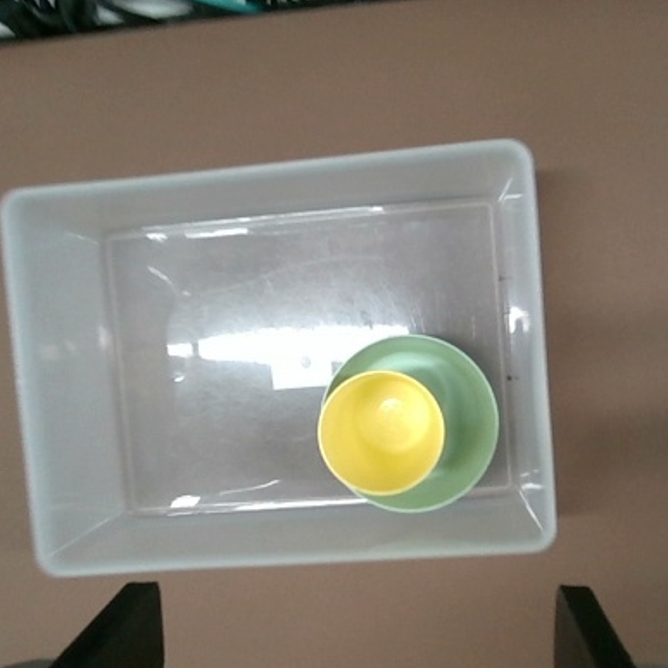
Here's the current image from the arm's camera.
Measured across, the box comes to 32.6 cm.
distance from the box at x=59, y=384 to the bowl at x=468, y=418 is roughly 27.7 cm
In this image, the depth of the bowl is roughly 44.5 cm.
Seen from the camera, the cup lies at a depth of 42.3 cm.
